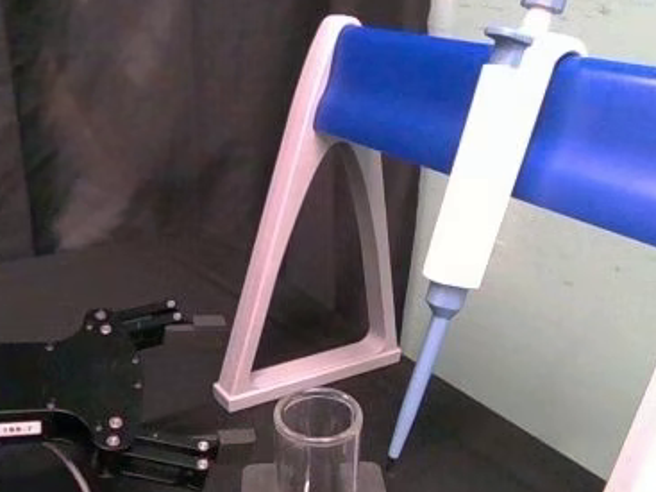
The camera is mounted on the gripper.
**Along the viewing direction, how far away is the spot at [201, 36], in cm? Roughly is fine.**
Around 76 centimeters.

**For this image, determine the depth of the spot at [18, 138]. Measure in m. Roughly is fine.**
Somewhere near 0.69 meters.

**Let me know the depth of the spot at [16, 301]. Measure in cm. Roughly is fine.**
64 centimeters, roughly.

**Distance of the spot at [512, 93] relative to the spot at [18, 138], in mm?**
I get 543 millimeters.

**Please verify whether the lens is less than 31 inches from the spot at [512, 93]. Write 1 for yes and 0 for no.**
1

